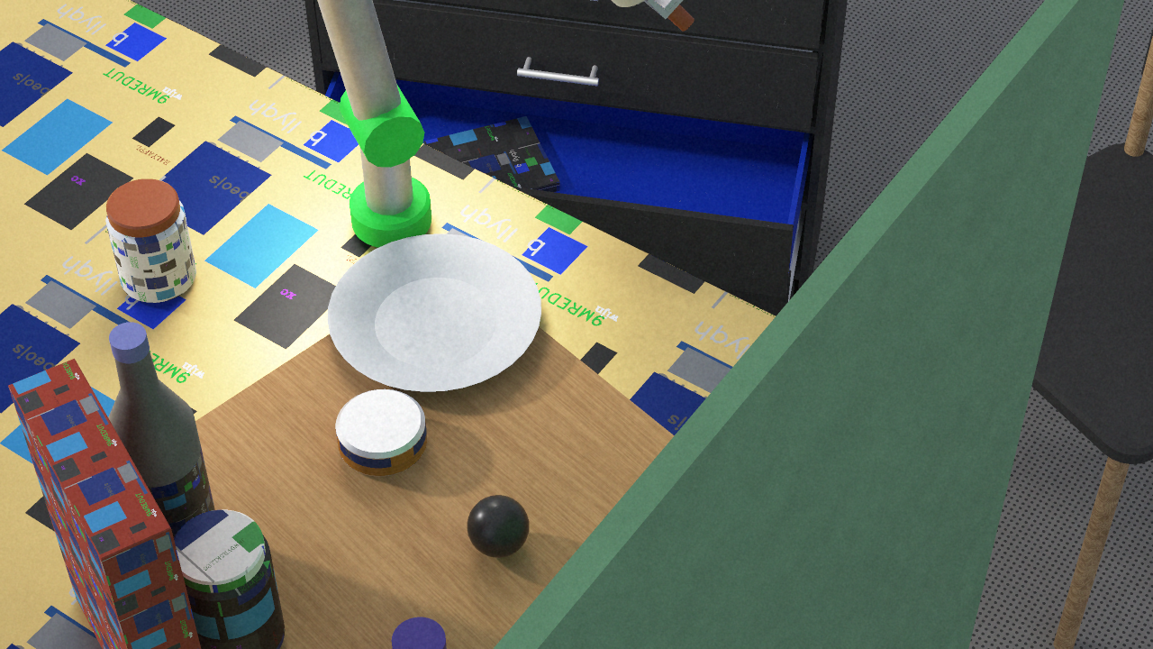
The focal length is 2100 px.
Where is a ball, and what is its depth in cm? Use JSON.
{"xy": [498, 525], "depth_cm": 187.6}
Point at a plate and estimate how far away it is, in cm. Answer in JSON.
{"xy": [434, 313], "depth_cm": 211.3}
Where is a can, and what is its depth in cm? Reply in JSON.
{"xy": [381, 433], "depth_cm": 196.9}
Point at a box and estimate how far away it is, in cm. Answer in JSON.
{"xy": [104, 516], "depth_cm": 158.0}
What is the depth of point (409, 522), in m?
1.943
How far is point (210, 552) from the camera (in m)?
1.751
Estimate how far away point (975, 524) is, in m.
2.033
